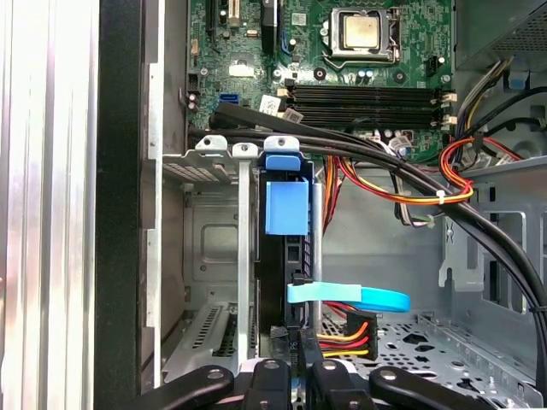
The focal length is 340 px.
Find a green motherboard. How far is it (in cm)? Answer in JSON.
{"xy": [217, 50], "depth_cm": 30.5}
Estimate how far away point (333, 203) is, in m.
0.317
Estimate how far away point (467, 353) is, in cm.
23.7
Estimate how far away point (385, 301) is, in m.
0.162
